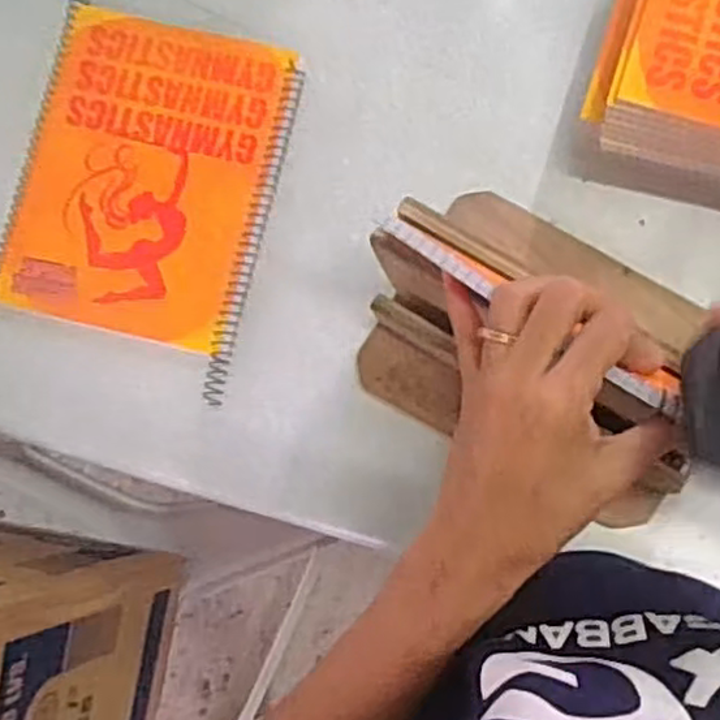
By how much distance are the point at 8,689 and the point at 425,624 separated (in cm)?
29.8

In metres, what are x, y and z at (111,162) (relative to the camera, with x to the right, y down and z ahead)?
(-0.148, -0.120, 0.551)

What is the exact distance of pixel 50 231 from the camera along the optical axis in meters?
0.551

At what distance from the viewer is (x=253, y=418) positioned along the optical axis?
1.734 ft

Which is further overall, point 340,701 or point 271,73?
point 271,73

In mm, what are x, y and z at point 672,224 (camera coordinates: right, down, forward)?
(189, -80, 499)

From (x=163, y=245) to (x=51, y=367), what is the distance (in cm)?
9.9

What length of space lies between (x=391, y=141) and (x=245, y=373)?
0.168 m

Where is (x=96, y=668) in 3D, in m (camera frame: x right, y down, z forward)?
(-0.182, 0.220, 0.626)

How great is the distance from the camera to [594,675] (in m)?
0.321

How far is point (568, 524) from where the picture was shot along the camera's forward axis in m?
0.352

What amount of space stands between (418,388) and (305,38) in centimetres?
22.8

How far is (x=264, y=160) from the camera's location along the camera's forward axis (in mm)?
541

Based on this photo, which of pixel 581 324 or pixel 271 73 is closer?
pixel 581 324

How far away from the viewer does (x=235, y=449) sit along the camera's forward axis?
52.6 cm

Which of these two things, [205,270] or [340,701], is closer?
[340,701]

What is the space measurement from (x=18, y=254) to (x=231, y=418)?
16.3 centimetres

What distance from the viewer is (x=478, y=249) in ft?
1.338

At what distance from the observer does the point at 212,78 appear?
1.796 feet

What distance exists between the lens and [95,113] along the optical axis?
0.554 m

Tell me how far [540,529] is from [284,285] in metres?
0.247
